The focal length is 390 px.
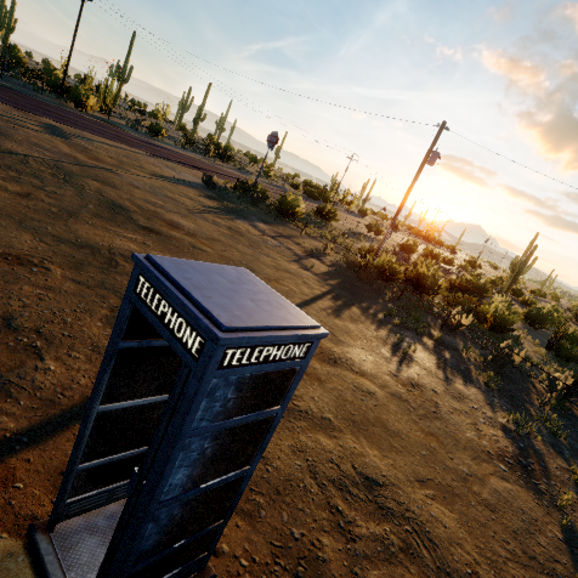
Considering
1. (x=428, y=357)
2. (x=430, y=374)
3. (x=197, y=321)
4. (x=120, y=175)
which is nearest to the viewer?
(x=197, y=321)

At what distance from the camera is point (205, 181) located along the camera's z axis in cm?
2401

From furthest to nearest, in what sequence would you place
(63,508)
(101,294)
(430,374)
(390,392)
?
(430,374) > (390,392) > (101,294) > (63,508)

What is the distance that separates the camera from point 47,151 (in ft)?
50.9

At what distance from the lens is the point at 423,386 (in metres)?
10.1

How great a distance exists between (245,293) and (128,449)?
1956 millimetres

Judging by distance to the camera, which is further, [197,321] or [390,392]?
[390,392]

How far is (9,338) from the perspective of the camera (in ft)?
18.0

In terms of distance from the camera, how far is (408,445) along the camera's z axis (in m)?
7.21

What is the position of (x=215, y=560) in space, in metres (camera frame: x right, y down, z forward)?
(-0.71, 2.65, 3.76)

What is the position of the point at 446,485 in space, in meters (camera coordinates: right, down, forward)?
(2.73, 3.39, 6.51)

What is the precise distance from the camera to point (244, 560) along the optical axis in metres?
3.87

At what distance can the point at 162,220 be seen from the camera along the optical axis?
13.5 meters

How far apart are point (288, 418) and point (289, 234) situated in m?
16.4

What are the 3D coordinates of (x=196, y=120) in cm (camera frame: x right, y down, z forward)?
(-1197, -2183, 5174)

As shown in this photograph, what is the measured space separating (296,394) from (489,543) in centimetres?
375

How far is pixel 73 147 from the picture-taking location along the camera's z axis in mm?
18003

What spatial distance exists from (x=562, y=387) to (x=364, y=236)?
24.7 metres

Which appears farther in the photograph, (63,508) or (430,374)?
(430,374)

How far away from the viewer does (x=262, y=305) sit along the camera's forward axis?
8.71 ft

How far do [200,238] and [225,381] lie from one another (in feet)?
39.0

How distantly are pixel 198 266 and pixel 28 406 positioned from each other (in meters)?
3.28

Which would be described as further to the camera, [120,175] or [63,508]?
[120,175]
